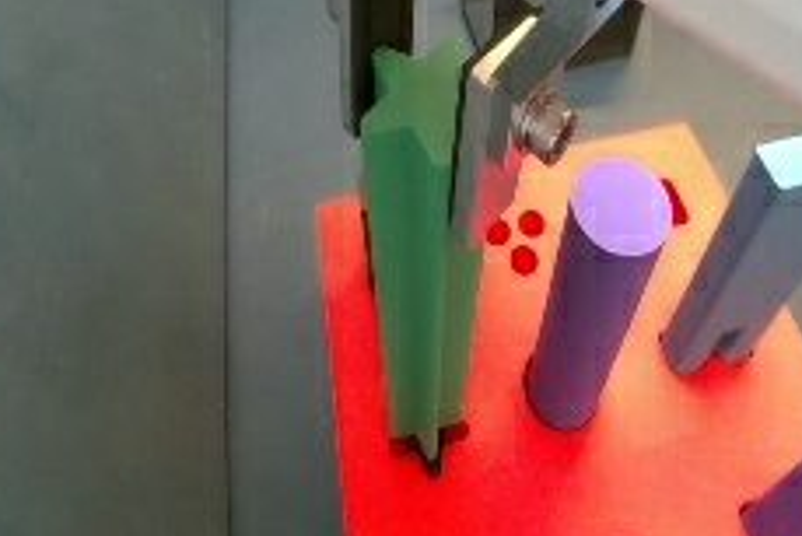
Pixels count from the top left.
the purple cylinder_width: 0.030 metres
the purple cylinder depth from viewpoint: 0.191 metres
spatial distance the purple cylinder at x=586, y=296 to the board at x=670, y=506: 0.098 metres
